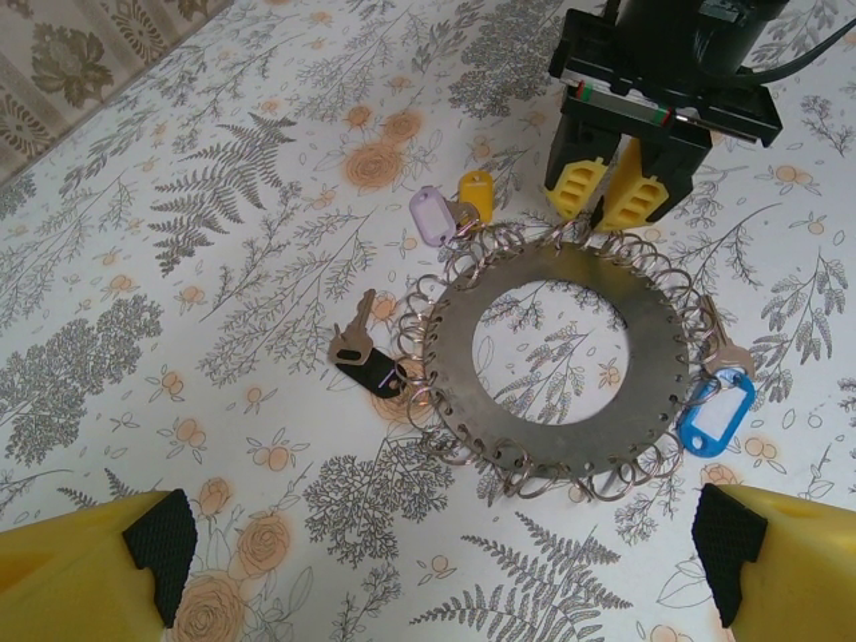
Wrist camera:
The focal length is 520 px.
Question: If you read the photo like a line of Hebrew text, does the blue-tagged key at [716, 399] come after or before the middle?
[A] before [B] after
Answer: [A]

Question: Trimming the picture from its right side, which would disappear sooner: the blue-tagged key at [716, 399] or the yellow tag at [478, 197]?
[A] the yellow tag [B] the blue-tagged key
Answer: [B]

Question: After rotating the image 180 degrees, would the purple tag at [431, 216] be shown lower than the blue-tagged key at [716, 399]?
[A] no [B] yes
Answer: [B]

